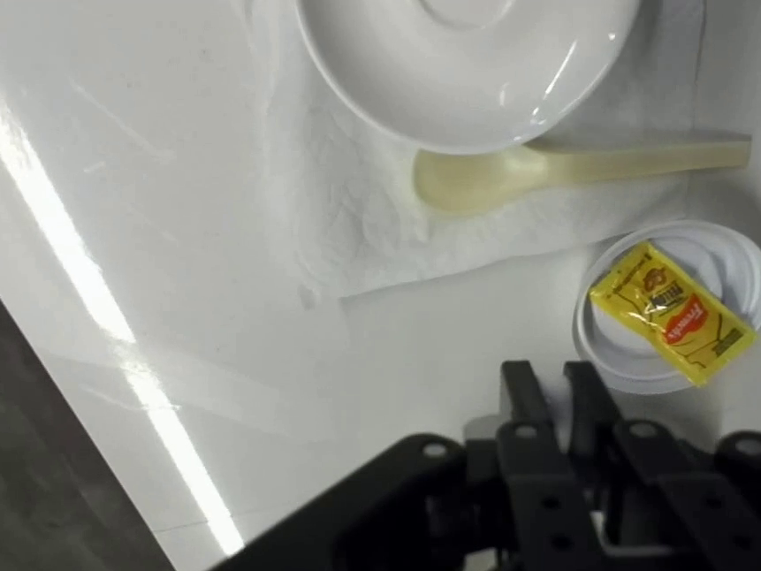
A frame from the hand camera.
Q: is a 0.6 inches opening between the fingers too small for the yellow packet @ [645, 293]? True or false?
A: true
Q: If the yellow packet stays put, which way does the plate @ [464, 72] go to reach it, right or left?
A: right
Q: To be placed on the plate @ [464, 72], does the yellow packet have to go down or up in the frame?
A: up
